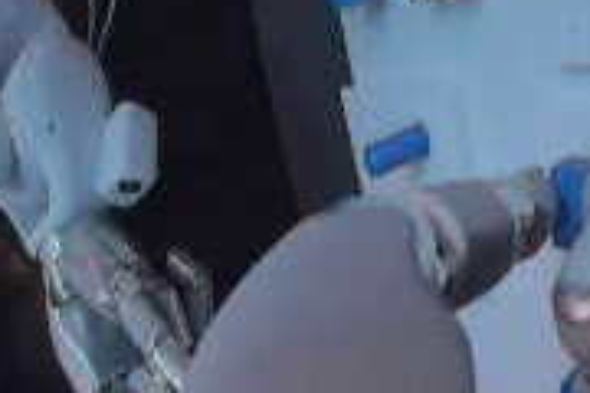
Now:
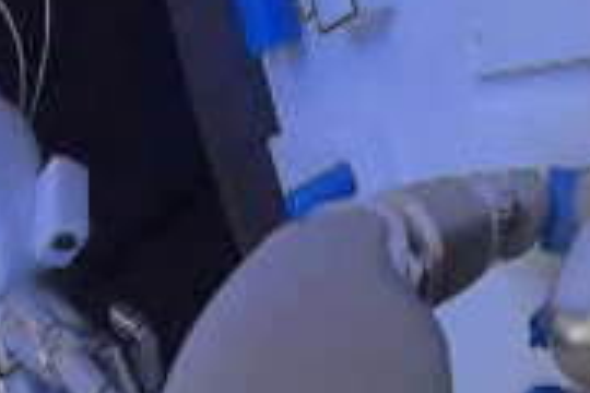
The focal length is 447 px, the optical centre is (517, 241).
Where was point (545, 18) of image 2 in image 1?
out of view
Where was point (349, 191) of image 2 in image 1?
[421, 155]
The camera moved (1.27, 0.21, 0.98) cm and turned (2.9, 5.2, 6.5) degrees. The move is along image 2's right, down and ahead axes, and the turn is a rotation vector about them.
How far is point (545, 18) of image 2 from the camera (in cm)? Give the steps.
Same point in image 1: out of view, so can't triangulate
Depth by eye ≈ 13.2 cm
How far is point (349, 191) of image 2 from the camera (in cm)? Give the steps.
Same point in image 1: (421, 155)
Lens distortion: too large to triangulate
Depth by eye ≈ 23.9 cm
